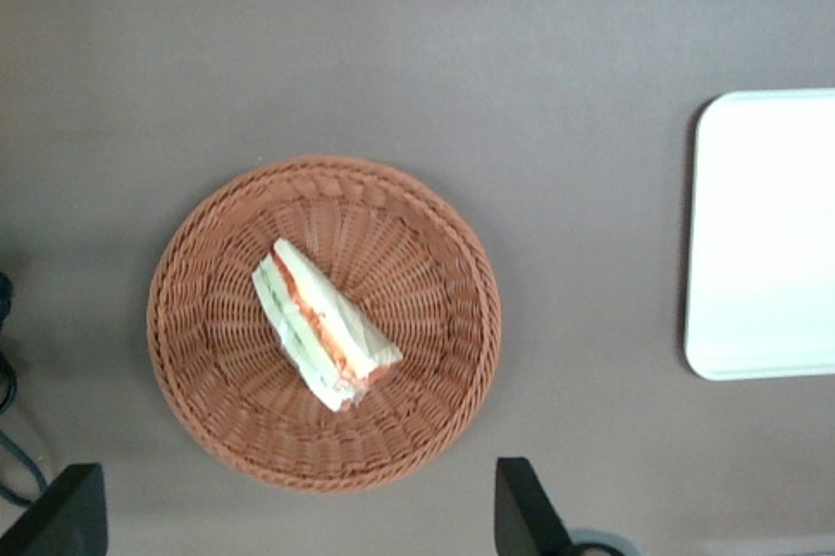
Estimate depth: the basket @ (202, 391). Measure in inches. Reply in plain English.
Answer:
Around 22.9 in.
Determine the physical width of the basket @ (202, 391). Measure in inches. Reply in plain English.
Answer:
Around 11.5 in across.
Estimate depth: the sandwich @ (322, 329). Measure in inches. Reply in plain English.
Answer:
Looks like 20.0 in.
